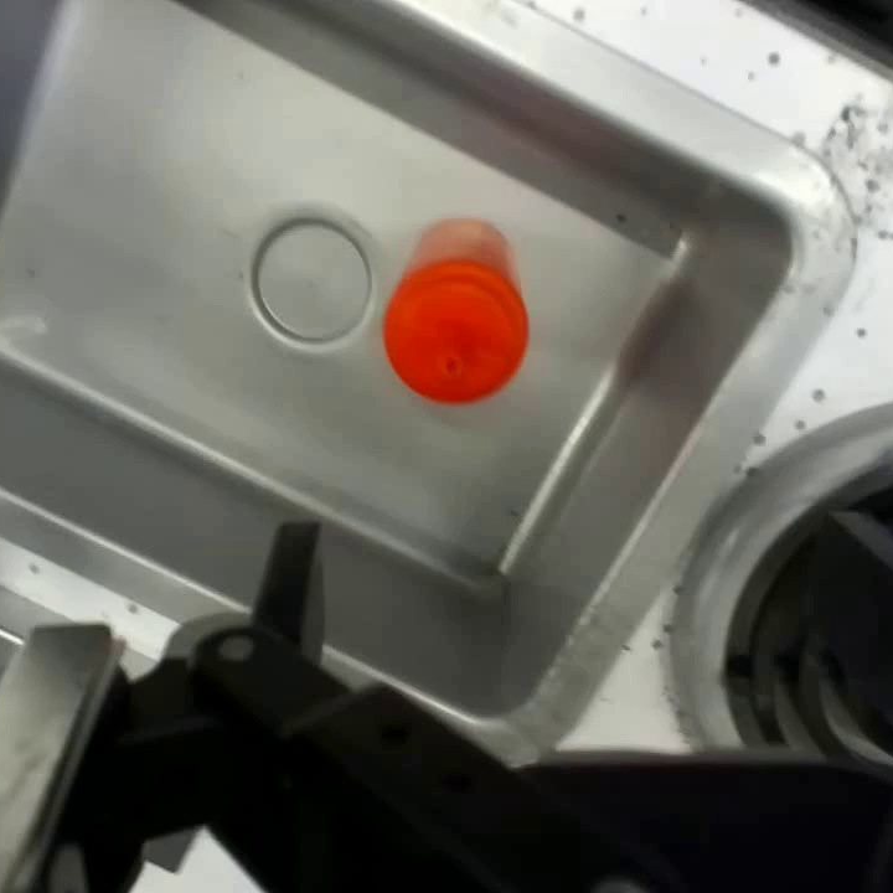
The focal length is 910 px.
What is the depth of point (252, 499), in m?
0.29
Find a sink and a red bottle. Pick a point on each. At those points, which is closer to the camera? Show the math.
Sink: at (161, 309), depth ≈ 29.9 cm
Red bottle: at (455, 329), depth ≈ 20.6 cm
Depths: 20.6 < 29.9
Closer: red bottle
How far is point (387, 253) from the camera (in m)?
0.29
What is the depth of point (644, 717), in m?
0.25
